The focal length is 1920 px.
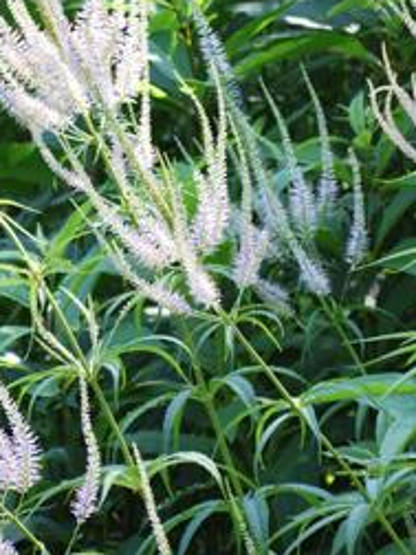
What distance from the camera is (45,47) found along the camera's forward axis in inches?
105

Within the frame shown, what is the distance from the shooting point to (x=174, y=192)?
2602mm

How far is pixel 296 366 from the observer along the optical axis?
3.96 m

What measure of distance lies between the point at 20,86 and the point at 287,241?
532 mm

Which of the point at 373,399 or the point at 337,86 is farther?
the point at 337,86

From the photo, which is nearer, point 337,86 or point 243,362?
point 243,362

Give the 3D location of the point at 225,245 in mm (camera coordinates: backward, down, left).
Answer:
(-3883, -64, -35)

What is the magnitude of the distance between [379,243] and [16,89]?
125 centimetres

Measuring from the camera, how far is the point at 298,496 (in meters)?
3.79

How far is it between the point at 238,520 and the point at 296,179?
0.61 metres

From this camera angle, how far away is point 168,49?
4.41 metres

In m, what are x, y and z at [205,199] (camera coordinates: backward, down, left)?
(-2.75, -0.11, 0.00)

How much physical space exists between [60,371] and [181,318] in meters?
0.22

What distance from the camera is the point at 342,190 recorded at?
4.22 m

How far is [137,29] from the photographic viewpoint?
9.49 ft

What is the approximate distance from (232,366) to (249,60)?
2.41 ft

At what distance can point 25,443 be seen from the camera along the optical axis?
275cm

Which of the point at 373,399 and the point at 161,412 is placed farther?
the point at 161,412

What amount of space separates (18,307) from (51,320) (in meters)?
0.40

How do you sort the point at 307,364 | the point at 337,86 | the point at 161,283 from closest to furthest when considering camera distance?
the point at 161,283
the point at 307,364
the point at 337,86

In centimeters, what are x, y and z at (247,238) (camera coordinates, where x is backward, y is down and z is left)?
(-288, -6, -6)

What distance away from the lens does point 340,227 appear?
3.95 meters

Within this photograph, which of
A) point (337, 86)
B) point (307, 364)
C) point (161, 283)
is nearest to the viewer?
point (161, 283)
